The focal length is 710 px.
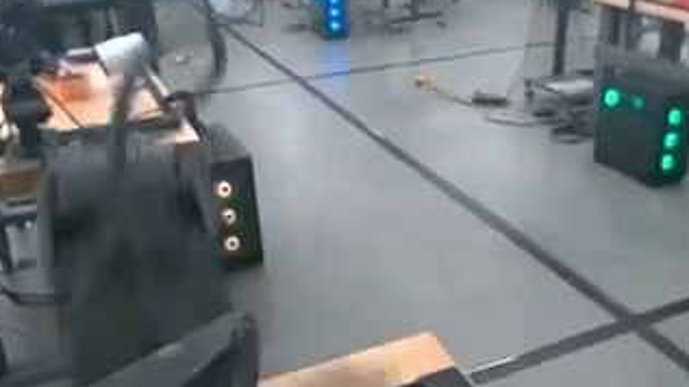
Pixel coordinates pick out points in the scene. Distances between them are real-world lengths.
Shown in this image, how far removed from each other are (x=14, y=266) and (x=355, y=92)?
2765 millimetres

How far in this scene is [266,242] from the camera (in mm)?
3169

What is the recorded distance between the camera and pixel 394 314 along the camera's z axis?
101.66 inches

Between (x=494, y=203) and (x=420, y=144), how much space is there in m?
0.840

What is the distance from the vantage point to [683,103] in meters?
3.250

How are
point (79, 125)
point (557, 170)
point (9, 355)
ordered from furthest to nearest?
point (557, 170) → point (9, 355) → point (79, 125)

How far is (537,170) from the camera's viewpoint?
3.658 meters

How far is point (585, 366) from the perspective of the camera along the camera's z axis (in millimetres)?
2216

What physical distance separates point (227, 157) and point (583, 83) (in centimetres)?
259.8

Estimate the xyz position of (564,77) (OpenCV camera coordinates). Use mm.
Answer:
(1460, -771, 4575)

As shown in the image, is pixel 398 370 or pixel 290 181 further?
pixel 290 181

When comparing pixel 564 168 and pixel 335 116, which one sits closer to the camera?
pixel 564 168

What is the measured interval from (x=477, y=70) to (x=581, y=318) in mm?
3080

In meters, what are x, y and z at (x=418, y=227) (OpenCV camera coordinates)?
(0.343, 0.155, 3.188)

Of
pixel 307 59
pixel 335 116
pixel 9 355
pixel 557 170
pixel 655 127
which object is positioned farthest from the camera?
pixel 307 59

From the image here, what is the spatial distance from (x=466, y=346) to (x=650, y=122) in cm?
172.1

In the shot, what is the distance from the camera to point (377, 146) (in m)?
4.111

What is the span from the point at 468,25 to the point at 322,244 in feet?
11.708

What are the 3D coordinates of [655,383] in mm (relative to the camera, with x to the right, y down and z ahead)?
(989, 604, 2107)

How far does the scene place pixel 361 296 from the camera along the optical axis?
8.885 feet

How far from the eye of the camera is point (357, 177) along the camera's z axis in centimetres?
374.6

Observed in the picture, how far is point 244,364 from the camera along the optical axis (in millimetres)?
99

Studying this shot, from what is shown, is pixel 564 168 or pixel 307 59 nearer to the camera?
pixel 564 168
